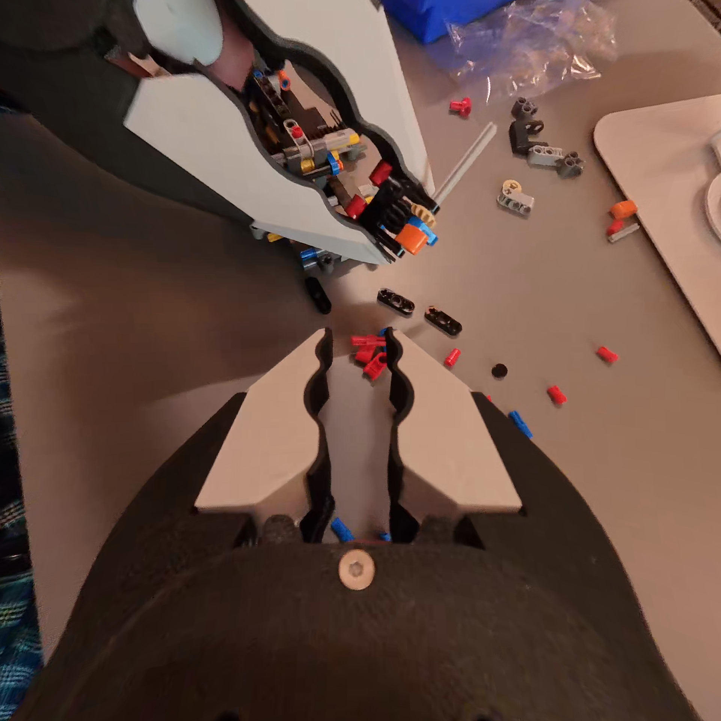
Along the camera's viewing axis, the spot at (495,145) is 217 mm out.
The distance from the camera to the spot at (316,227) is 116 mm.
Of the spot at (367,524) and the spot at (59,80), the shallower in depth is the spot at (59,80).
